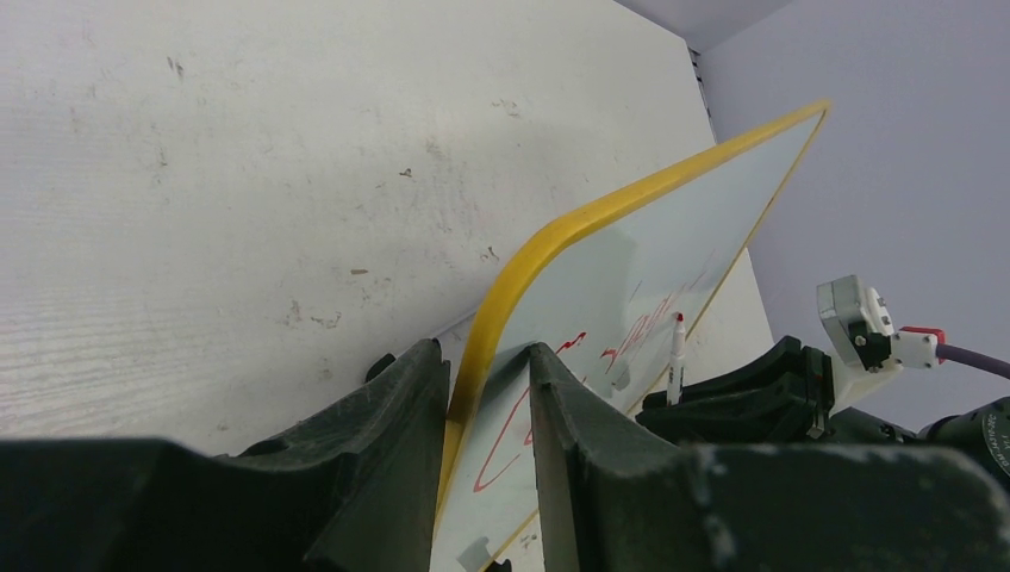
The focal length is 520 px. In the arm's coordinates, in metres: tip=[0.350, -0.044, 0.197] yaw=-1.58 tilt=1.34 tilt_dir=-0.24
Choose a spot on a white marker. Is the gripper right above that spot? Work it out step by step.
White marker: pixel (674, 386)
Going straight down, the gripper lands at: (256, 410)
Offset right in the picture ≈ 0.268 m
Offset up in the picture ≈ 0.036 m
Picture right, in the arm's axes = (cos(yaw), sin(yaw)) = (cos(-1.58), sin(-1.58)) = (-0.009, -1.000)
Picture up, in the arm's axes = (-sin(yaw), cos(yaw)) = (1.000, -0.009)
Move = offset right · picture right + offset up · picture up = 0.268 · (-0.009, -1.000) + 0.036 · (1.000, -0.009) = (0.034, -0.268) m
New position = tip + move = (0.350, -0.044) + (0.034, -0.268) = (0.384, -0.312) m
Length of the move = √(0.034² + (-0.268)²) = 0.270 m
Lined up (within 0.02 m)? 0.270 ≥ 0.02, so no
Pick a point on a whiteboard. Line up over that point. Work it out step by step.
Whiteboard: pixel (629, 261)
Going straight down, the gripper lands at: (256, 410)
Offset right in the picture ≈ 0.049 m
Offset up in the picture ≈ 0.037 m
Picture right, in the arm's axes = (cos(yaw), sin(yaw)) = (cos(-1.58), sin(-1.58)) = (-0.009, -1.000)
Picture up, in the arm's axes = (-sin(yaw), cos(yaw)) = (1.000, -0.009)
Move = offset right · picture right + offset up · picture up = 0.049 · (-0.009, -1.000) + 0.037 · (1.000, -0.009) = (0.037, -0.049) m
New position = tip + move = (0.350, -0.044) + (0.037, -0.049) = (0.387, -0.093) m
Length of the move = √(0.037² + (-0.049)²) = 0.061 m
Lined up before the move (within 0.02 m)? 0.061 ≥ 0.02, so no
